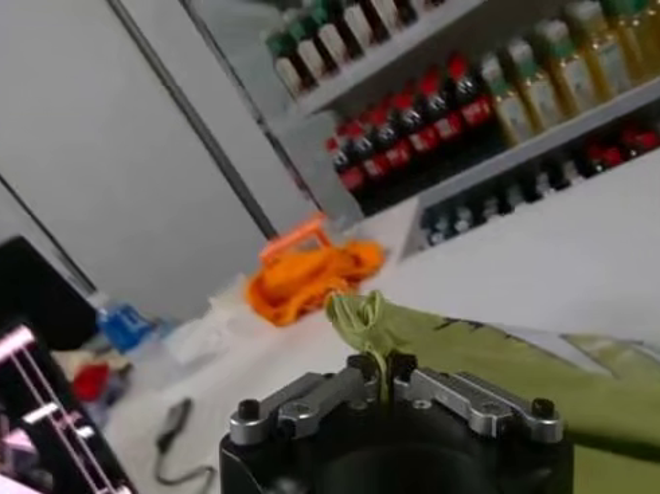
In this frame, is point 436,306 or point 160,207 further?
point 160,207

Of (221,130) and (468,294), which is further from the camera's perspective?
(221,130)

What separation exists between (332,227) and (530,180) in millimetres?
660

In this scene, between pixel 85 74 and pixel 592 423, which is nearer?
pixel 592 423

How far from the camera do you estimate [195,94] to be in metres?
1.820

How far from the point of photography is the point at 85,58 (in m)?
1.878

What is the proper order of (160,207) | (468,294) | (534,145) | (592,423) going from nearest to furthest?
(592,423) < (468,294) < (534,145) < (160,207)

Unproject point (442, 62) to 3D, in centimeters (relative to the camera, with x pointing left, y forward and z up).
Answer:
(-32.8, 127.0, 53.3)

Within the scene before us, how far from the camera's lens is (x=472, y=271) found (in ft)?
1.737

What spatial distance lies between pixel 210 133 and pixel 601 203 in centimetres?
166.5

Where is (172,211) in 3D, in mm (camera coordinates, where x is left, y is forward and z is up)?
(729, 2107, 165)

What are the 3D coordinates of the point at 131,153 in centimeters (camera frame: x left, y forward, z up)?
(88.2, 202.1, 41.4)

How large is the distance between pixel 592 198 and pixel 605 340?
244mm

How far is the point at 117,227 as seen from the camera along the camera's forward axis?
220.7 centimetres

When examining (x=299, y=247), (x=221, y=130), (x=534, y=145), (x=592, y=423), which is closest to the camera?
(x=592, y=423)

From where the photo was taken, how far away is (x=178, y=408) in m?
0.687

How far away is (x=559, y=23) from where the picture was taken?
934 mm

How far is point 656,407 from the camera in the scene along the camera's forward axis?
24.7 cm

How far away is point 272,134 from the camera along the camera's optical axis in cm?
108.6

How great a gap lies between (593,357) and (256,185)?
1740 millimetres

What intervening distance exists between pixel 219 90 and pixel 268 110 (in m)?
0.742

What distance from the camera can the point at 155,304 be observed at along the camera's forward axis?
7.798 feet

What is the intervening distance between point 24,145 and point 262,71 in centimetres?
153.6
